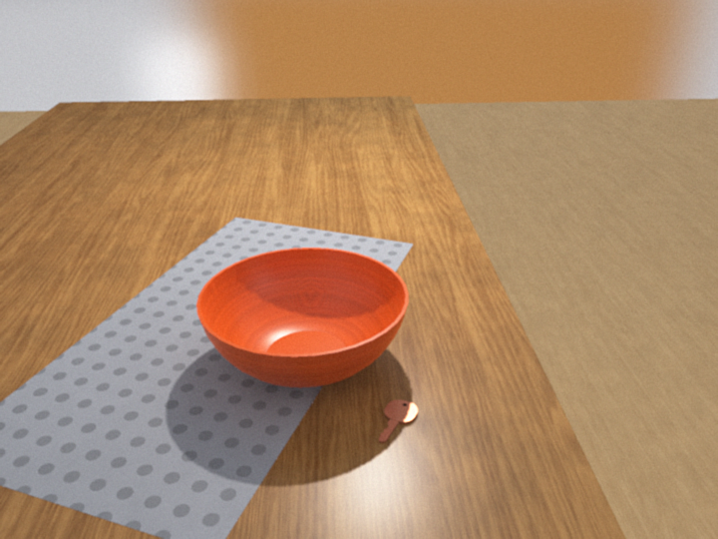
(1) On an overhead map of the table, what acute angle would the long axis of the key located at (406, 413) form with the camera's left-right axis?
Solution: Approx. 63°.
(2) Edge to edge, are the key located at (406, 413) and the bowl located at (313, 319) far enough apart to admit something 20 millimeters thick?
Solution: Yes.
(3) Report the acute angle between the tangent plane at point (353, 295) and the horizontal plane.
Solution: Approx. 55°.
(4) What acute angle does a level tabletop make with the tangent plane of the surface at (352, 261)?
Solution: Approx. 78°.
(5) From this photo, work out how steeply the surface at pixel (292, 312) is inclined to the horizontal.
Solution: Approx. 38°.
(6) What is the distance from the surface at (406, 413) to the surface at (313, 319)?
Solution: Approx. 169 millimeters.
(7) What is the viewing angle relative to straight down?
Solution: Approx. 62°.
